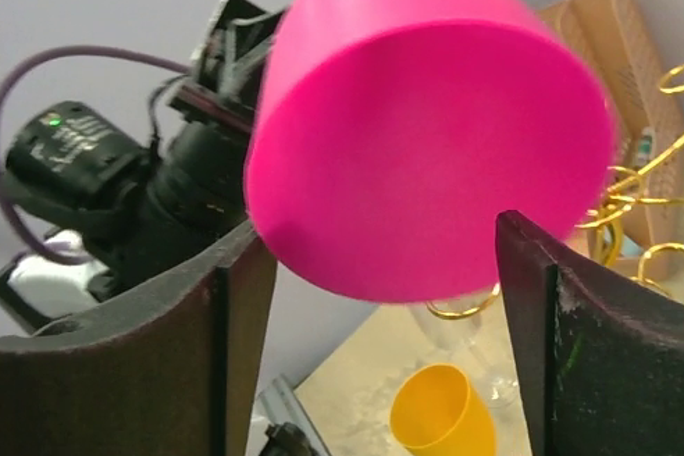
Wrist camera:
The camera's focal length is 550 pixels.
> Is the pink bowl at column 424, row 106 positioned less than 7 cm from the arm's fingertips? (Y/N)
Y
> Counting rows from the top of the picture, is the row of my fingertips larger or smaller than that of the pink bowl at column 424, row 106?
larger
